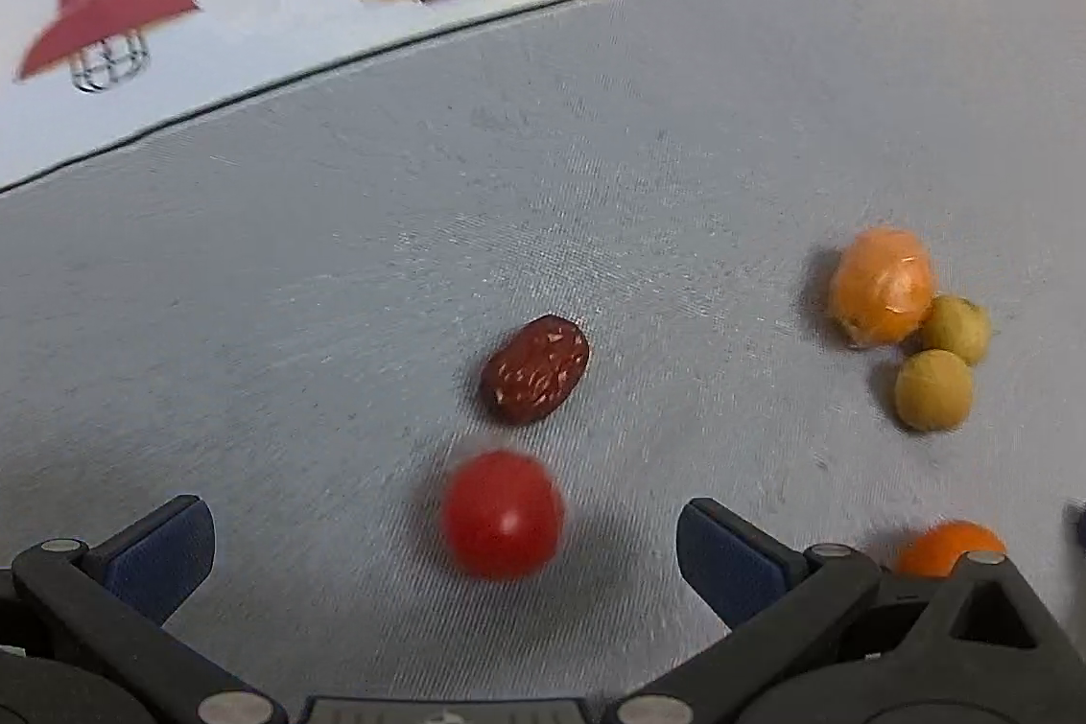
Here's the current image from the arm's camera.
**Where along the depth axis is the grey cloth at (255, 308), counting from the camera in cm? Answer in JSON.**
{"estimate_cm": 20.0}

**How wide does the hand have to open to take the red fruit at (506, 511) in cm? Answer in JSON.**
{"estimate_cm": 2.7}

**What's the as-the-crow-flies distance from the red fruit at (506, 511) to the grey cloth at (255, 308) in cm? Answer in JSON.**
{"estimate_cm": 9.5}

